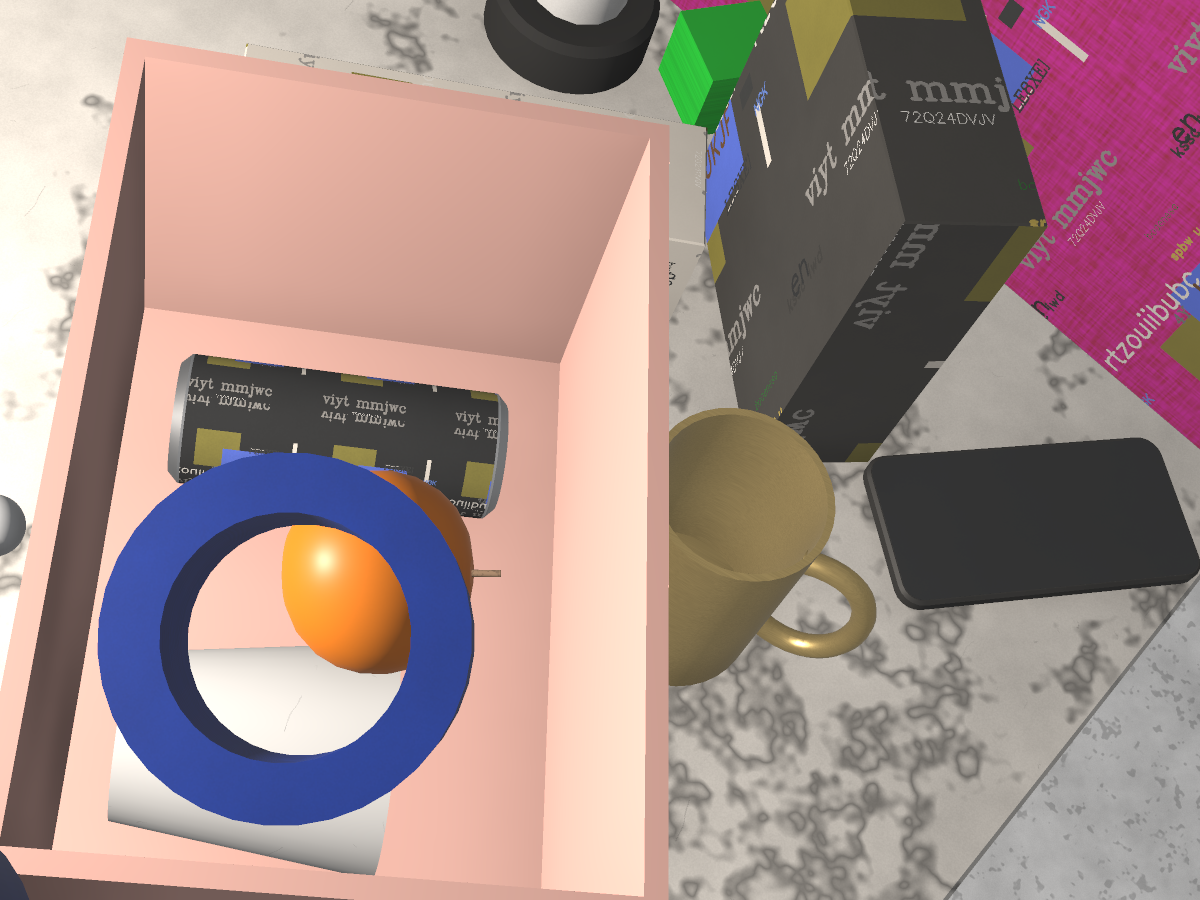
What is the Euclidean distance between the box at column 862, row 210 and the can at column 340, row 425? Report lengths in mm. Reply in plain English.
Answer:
Around 222 mm.
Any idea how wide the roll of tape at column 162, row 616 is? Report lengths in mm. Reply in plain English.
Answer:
It's about 112 mm across.
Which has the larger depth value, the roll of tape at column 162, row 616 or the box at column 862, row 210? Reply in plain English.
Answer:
The box sits farther back.
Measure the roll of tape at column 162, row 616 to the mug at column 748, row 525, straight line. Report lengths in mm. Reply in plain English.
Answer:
About 287 mm apart.
